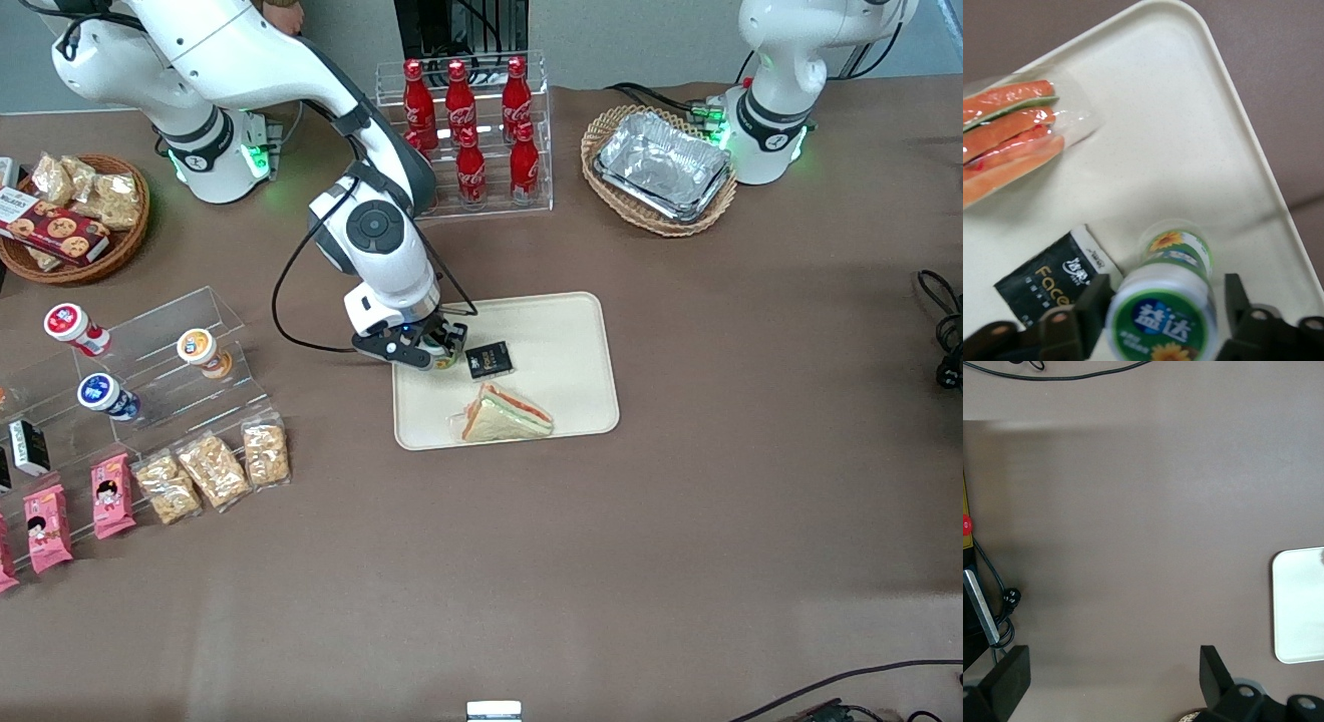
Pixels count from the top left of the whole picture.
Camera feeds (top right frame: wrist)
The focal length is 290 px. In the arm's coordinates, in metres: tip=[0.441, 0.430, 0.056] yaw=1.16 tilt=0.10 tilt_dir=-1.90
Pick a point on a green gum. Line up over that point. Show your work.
Green gum: pixel (1163, 321)
Going straight down, the gripper lands at: (1169, 284)
Error right in the picture ≈ 0.001 m
Error up in the picture ≈ -0.008 m
Picture right, in the arm's axes = (cos(yaw), sin(yaw)) = (cos(1.16), sin(1.16)) = (0.399, 0.917)
Picture up, in the arm's axes = (-sin(yaw), cos(yaw)) = (-0.917, 0.399)
Move = error right × picture right + error up × picture up = 0.001 × (0.399, 0.917) + (-0.008) × (-0.917, 0.399) = (0.008, -0.002) m
New position = tip + move = (0.441, 0.430) + (0.008, -0.002) = (0.449, 0.428) m
Distance to move = √(0.008² + (-0.002)²) = 0.008 m
Lined up to begin with (within 0.02 m)? 0.008 < 0.02, so yes
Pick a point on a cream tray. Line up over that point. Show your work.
Cream tray: pixel (1192, 137)
Going straight down, the gripper lands at: (1169, 284)
Error right in the picture ≈ 0.008 m
Error up in the picture ≈ 0.078 m
Picture right, in the arm's axes = (cos(yaw), sin(yaw)) = (cos(1.16), sin(1.16)) = (0.399, 0.917)
Picture up, in the arm's axes = (-sin(yaw), cos(yaw)) = (-0.917, 0.399)
Move = error right × picture right + error up × picture up = 0.008 × (0.399, 0.917) + 0.078 × (-0.917, 0.399) = (-0.068, 0.038) m
New position = tip + move = (0.441, 0.430) + (-0.068, 0.038) = (0.373, 0.468) m
Distance to move = √((-0.068)² + 0.038²) = 0.078 m
Lined up to begin with (within 0.02 m)? 0.078 ≥ 0.02, so no
